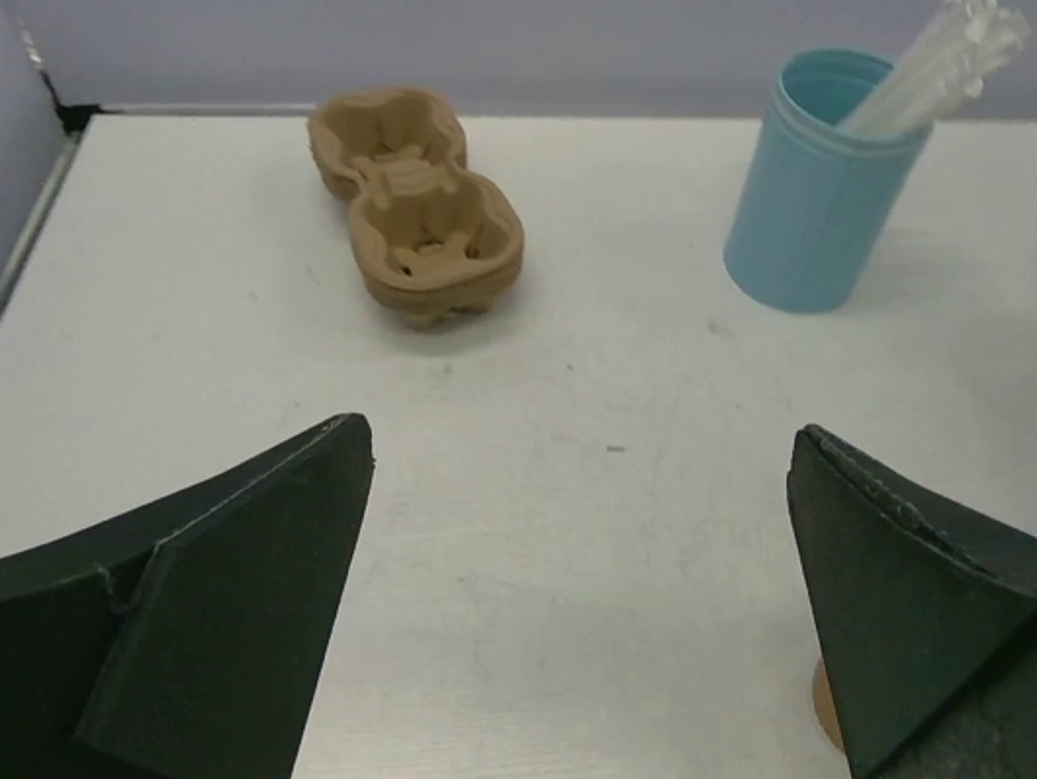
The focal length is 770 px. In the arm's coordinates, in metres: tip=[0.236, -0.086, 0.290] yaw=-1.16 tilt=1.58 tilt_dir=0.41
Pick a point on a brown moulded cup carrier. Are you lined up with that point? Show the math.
Brown moulded cup carrier: at (415, 208)
Spot straight below the gripper: (535, 762)
Error right in the picture ~ -0.107 m
Error up in the picture ~ 0.321 m
Picture right, in the arm's axes = (cos(yaw), sin(yaw)) = (cos(-1.16), sin(-1.16)) = (0.399, -0.917)
Picture up, in the arm's axes = (-sin(yaw), cos(yaw)) = (0.917, 0.399)
Move = error right * picture right + error up * picture up = -0.107 * (0.399, -0.917) + 0.321 * (0.917, 0.399) = (0.252, 0.226) m
Goal = tip + move = (0.236, -0.086) + (0.252, 0.226) = (0.488, 0.140) m
Length of the move = sqrt(0.252**2 + 0.226**2) = 0.338 m
Lined up (within 0.02 m)? 0.338 >= 0.02, so no
